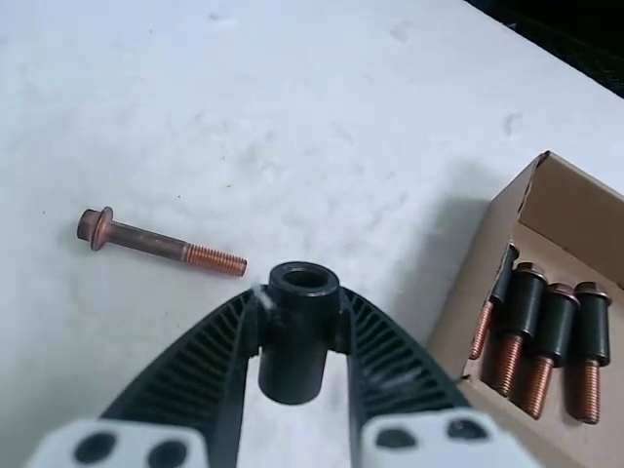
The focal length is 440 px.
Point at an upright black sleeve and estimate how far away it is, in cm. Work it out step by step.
Location: (297, 341)
Endpoints: (300, 262), (306, 401)
Span in the image = √((306 - 300)² + (401 - 262)²) = 139 px
Actual span ≈ 4.2 cm
Depth = focal length · actual span / span in the image = 440 · 4.2 / 139 = 13.3 cm
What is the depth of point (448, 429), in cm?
7.7
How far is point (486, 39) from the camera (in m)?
0.370
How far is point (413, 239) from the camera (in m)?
0.247
